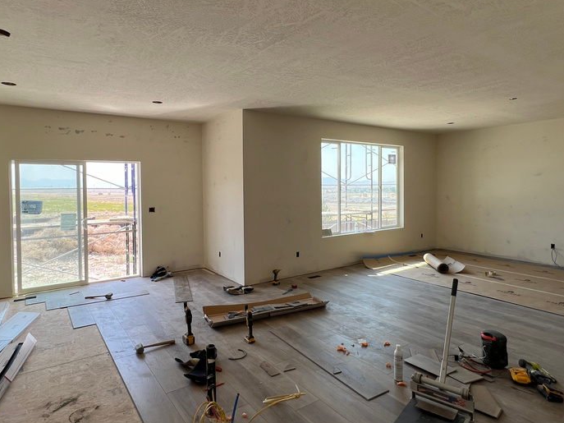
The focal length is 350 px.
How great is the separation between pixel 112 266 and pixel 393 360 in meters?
4.82

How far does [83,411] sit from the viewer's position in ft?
8.10

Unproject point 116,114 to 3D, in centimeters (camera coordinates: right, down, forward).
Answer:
(-261, -155, 538)

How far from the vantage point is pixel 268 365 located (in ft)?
9.91

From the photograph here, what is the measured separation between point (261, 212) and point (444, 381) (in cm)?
348

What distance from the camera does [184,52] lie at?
9.30ft

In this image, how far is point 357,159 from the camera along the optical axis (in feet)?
23.4

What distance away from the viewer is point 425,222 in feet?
26.2

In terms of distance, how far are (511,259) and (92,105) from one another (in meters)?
7.86

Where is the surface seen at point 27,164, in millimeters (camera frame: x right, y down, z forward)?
(-3688, -695, 4972)

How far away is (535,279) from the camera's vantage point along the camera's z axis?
5.55 metres

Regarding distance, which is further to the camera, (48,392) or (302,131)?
(302,131)

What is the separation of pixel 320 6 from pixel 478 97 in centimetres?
330

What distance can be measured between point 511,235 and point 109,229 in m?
7.44

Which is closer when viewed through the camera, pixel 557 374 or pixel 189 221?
pixel 557 374

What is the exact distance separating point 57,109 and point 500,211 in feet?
26.6

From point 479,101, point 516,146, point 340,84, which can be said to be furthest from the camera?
point 516,146

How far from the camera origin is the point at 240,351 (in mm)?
3289

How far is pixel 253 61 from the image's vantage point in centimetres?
306

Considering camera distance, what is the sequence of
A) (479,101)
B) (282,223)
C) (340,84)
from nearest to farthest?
1. (340,84)
2. (479,101)
3. (282,223)

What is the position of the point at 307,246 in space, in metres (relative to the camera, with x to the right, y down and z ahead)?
(0.44, 0.59, 6.03)

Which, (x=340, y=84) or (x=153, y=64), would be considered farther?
(x=340, y=84)

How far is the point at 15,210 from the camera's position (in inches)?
193
